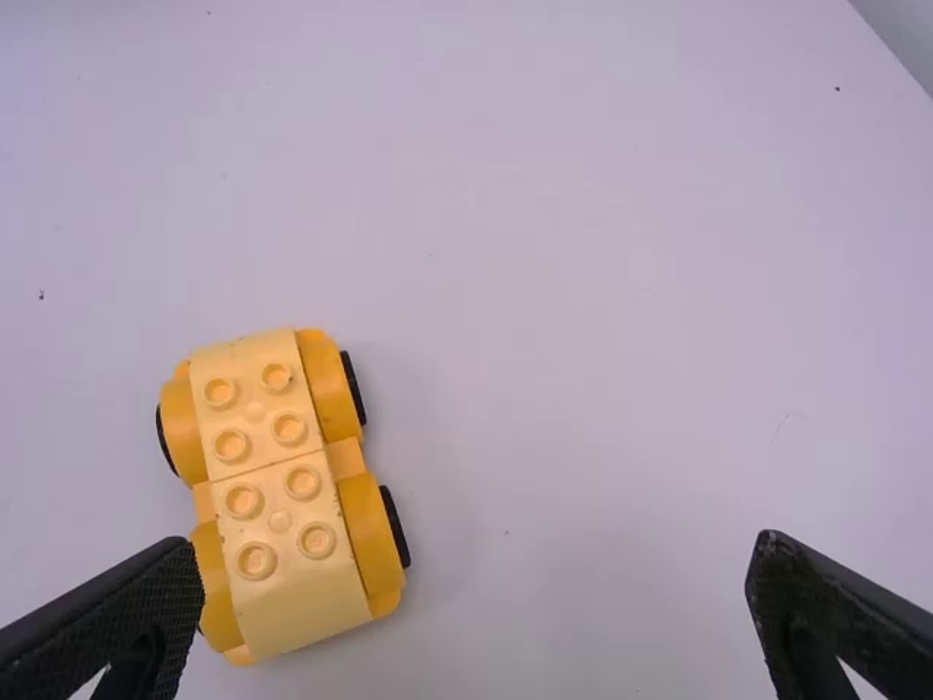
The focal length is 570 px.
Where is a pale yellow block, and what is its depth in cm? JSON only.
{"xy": [254, 407], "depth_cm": 16.2}
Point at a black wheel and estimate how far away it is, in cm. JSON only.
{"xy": [344, 356], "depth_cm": 19.0}
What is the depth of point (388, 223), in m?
0.24
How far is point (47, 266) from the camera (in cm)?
21.4
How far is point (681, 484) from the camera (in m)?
0.21
